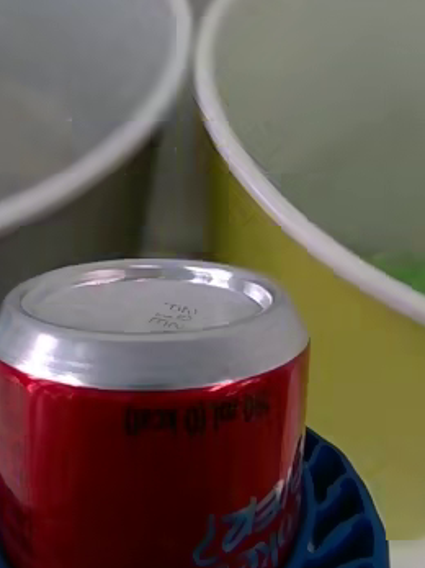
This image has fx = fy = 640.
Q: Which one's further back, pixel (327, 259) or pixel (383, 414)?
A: Pixel (383, 414)
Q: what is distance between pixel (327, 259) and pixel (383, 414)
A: Around 7.0 cm
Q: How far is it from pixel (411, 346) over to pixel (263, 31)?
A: Around 14.2 cm
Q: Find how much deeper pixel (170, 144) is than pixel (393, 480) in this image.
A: Around 9.3 cm
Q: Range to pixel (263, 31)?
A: Around 24.6 cm
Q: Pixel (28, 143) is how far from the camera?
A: Around 32.9 cm
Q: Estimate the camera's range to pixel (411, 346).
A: Around 16.5 cm
